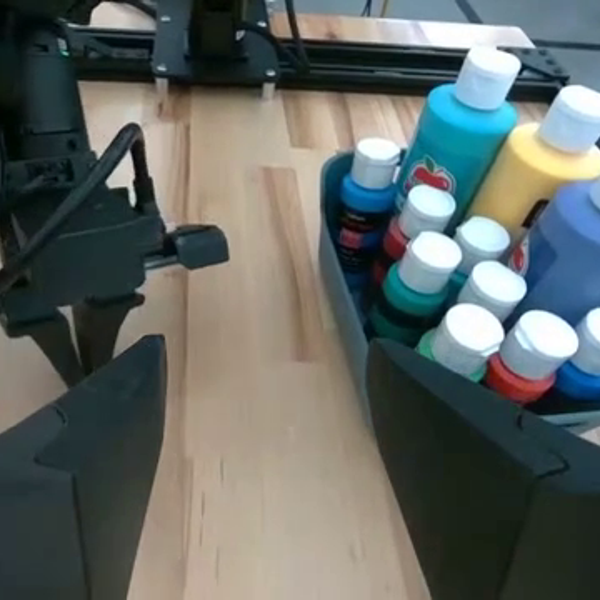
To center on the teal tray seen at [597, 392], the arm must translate right.
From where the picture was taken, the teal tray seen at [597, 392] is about 10.4 inches away.
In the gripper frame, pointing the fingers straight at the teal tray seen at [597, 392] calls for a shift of 6.8 inches to the right and 3.1 inches down.
